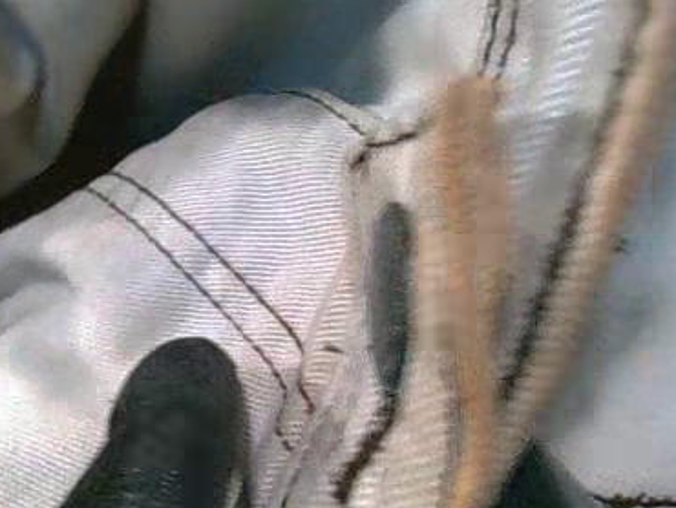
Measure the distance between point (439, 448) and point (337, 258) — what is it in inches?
2.08

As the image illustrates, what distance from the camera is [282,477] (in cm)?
8.5

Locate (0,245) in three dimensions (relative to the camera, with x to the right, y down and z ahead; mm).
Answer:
(-58, -2, 122)

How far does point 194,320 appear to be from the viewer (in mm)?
109

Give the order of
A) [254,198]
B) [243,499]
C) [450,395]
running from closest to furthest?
[450,395] → [243,499] → [254,198]

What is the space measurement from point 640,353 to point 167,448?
5.8 centimetres

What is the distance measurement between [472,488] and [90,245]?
8.0 cm

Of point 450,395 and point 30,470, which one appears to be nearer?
point 450,395

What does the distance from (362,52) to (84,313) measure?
0.202 feet

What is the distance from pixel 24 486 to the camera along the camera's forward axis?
0.092 meters

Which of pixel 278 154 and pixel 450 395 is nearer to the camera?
pixel 450 395

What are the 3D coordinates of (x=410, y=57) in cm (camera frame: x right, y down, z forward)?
(1.1, -3.0, 11.8)

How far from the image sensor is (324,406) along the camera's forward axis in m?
0.087

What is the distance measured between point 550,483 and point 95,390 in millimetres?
65

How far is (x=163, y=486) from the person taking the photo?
65 millimetres

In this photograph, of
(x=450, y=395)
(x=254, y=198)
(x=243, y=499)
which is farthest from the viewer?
(x=254, y=198)

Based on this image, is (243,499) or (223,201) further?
(223,201)

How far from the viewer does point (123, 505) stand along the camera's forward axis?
0.204 ft

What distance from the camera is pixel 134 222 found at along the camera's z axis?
12.0cm

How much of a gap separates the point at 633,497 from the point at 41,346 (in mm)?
81

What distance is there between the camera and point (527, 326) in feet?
0.207

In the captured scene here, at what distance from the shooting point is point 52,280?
0.115 m

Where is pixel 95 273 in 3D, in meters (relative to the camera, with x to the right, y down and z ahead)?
(-0.038, 0.003, 0.114)
